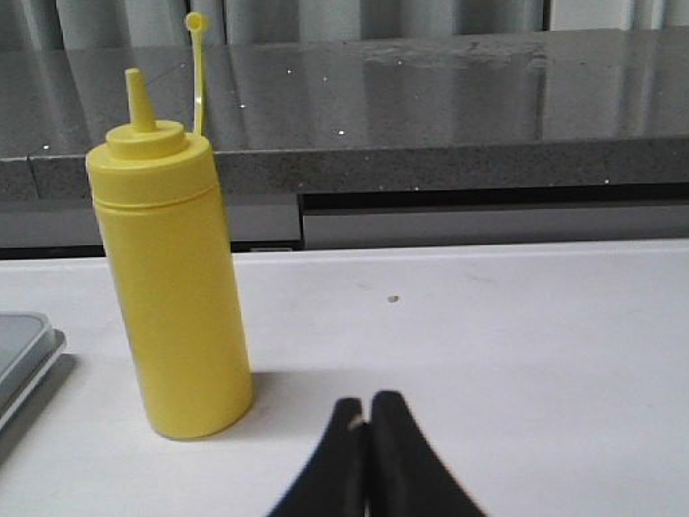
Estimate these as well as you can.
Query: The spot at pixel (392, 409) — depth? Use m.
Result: Around 0.106 metres.
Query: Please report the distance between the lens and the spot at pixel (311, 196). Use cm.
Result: Around 58.3 centimetres.
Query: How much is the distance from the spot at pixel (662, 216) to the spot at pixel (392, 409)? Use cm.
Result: Around 52.1 centimetres.
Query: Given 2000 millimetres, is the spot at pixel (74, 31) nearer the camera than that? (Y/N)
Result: Y.
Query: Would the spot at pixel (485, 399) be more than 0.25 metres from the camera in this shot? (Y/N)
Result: Y.
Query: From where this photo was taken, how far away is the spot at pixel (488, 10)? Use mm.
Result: Around 1041 millimetres.
